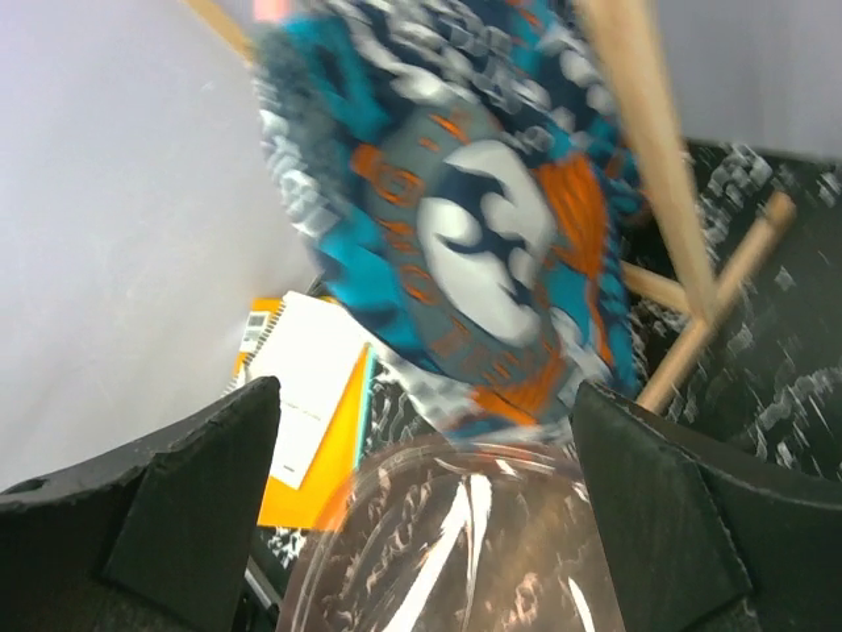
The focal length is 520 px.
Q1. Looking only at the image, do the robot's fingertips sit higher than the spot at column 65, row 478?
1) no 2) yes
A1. 2

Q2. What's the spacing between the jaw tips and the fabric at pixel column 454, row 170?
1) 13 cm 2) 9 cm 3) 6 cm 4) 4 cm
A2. 1

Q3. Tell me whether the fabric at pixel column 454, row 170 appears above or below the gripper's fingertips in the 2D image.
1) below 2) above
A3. 2

